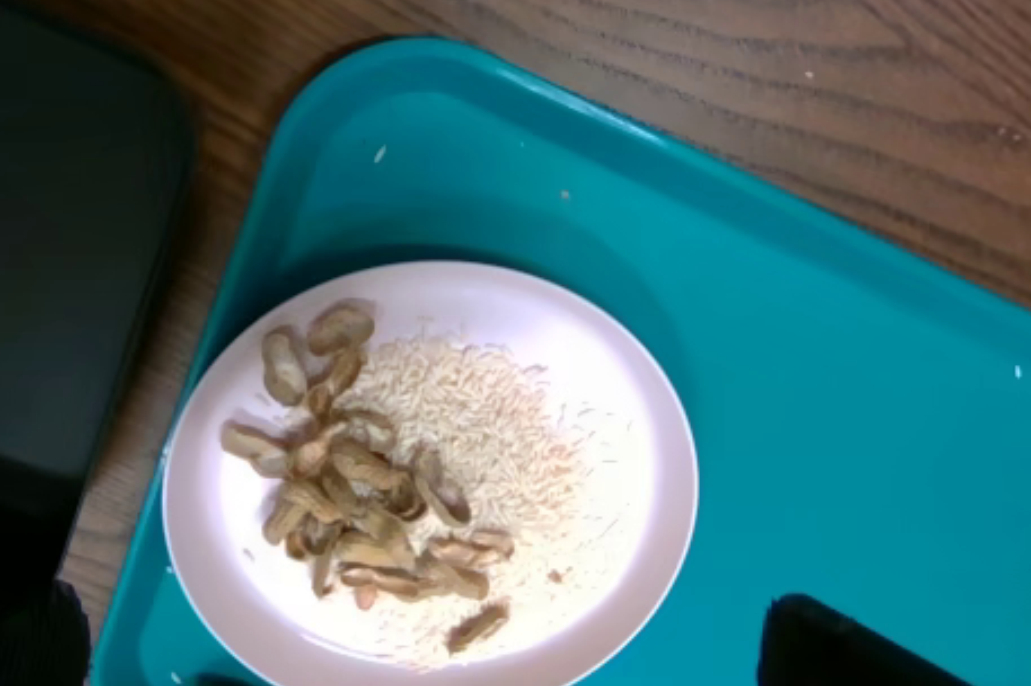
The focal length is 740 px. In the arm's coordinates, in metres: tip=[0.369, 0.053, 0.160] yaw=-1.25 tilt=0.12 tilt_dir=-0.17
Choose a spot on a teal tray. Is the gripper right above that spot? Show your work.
Teal tray: at (923, 425)
Spot straight below the gripper: (398, 300)
Offset right in the picture ~ 0.198 m
Offset up in the picture ~ -0.050 m
Picture right, in the arm's axes = (cos(yaw), sin(yaw)) = (cos(-1.25), sin(-1.25)) = (0.315, -0.949)
Picture up, in the arm's axes = (-sin(yaw), cos(yaw)) = (0.949, 0.315)
Move = offset right * picture right + offset up * picture up = 0.198 * (0.315, -0.949) + (-0.050) * (0.949, 0.315) = (0.015, -0.204) m
Target = tip + move = (0.369, 0.053) + (0.015, -0.204) = (0.384, -0.151) m
Distance to move = sqrt(0.015**2 + (-0.204)**2) = 0.205 m
Lined up (within 0.02 m)? 0.205 >= 0.02, so no
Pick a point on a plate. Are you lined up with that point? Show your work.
Plate: at (477, 303)
Spot straight below the gripper: (398, 300)
Offset right in the picture ~ 0.026 m
Offset up in the picture ~ -0.001 m
Picture right, in the arm's axes = (cos(yaw), sin(yaw)) = (cos(-1.25), sin(-1.25)) = (0.315, -0.949)
Picture up, in the arm's axes = (-sin(yaw), cos(yaw)) = (0.949, 0.315)
Move = offset right * picture right + offset up * picture up = 0.026 * (0.315, -0.949) + (-0.001) * (0.949, 0.315) = (0.007, -0.025) m
Target = tip + move = (0.369, 0.053) + (0.007, -0.025) = (0.376, 0.028) m
Distance to move = sqrt(0.007**2 + (-0.025)**2) = 0.026 m
Lined up (within 0.02 m)? 0.026 >= 0.02, so no
